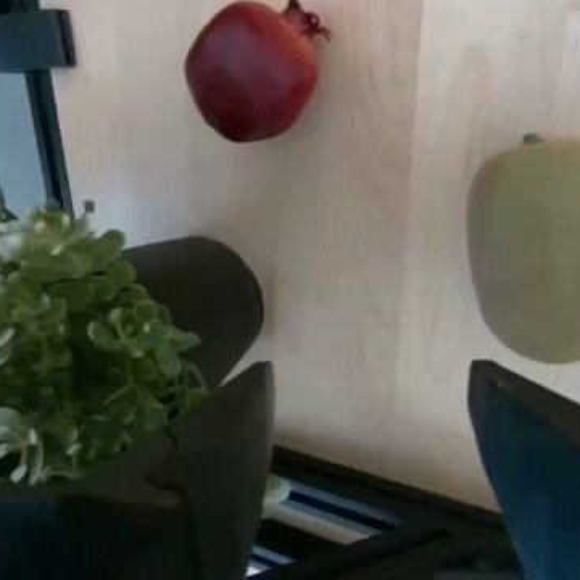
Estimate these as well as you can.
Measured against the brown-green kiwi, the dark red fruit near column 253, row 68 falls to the left in the image.
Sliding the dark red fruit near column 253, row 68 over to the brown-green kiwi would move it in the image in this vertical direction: down.
